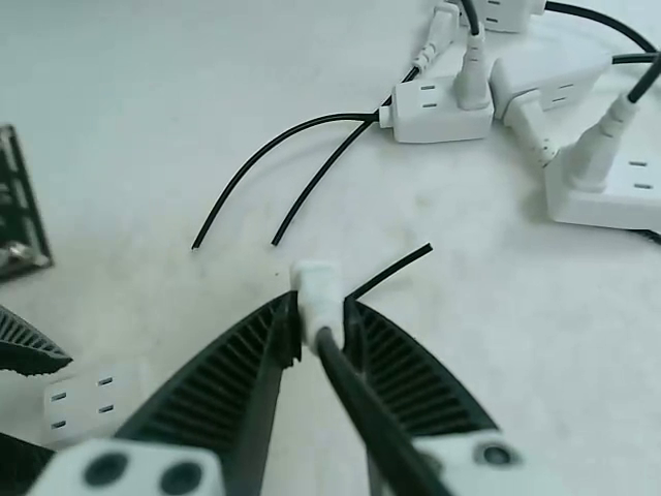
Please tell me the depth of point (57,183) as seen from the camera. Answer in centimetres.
around 28.0 centimetres
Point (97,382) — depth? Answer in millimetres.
around 215 millimetres
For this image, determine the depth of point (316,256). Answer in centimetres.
around 22.9 centimetres
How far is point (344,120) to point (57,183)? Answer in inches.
around 6.9 inches
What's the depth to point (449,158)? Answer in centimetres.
around 24.1 centimetres
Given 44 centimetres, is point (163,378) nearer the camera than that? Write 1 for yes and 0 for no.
1
